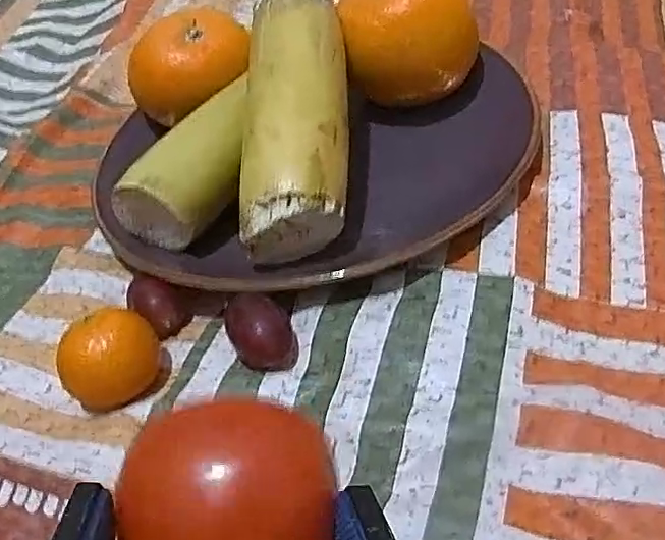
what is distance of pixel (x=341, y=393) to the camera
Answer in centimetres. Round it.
About 18 centimetres.
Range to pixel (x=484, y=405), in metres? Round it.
That's 0.17 metres.
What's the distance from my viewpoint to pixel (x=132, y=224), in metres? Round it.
It's about 0.23 metres away.
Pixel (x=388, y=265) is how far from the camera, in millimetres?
The camera is 197 millimetres from pixel (x=388, y=265).
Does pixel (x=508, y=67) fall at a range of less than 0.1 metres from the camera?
No
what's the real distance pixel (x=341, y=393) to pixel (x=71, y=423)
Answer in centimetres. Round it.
The distance is about 9 centimetres.
